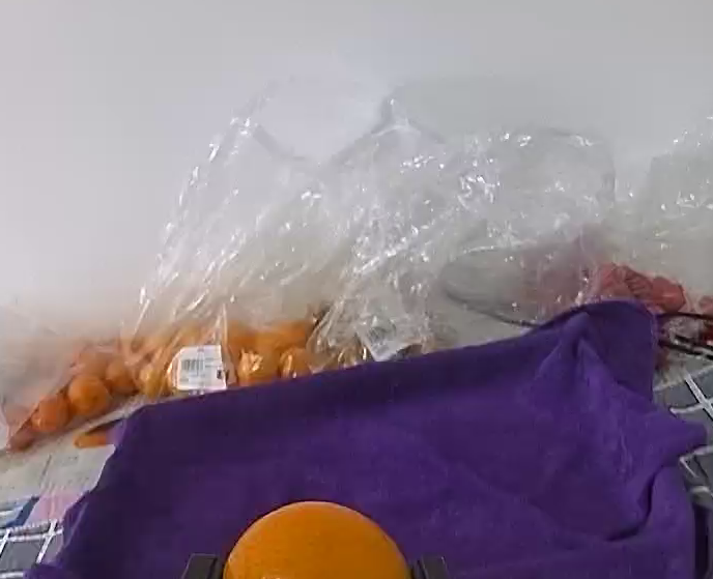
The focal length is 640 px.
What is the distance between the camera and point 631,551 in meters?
0.241

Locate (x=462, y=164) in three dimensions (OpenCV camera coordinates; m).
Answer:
(0.065, -0.078, 0.384)

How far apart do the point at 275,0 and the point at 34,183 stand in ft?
0.941

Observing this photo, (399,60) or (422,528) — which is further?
(399,60)

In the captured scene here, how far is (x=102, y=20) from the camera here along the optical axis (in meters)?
0.517

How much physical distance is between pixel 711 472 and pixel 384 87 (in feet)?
1.300

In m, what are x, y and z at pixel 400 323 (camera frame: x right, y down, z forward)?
(0.032, 0.025, 0.467)

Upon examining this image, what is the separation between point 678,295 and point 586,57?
22.7 centimetres

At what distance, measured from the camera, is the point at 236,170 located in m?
0.487

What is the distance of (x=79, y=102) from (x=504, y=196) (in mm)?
405

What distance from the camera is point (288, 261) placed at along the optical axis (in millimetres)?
526

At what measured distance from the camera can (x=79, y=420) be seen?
1.738ft

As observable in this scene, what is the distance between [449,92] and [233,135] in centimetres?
19.5

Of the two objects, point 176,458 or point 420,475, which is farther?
point 176,458

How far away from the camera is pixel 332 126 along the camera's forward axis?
1.811ft

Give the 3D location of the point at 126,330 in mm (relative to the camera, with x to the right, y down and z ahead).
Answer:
(-208, 33, 556)

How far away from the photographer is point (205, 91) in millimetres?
543

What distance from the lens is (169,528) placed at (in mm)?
365

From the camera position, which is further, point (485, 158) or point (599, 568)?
point (485, 158)

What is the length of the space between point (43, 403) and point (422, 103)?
426 millimetres

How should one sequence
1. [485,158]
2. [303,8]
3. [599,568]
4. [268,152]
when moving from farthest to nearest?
[303,8], [268,152], [485,158], [599,568]

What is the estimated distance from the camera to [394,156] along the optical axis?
52.5cm

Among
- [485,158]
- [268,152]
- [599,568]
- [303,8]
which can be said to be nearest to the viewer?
[599,568]
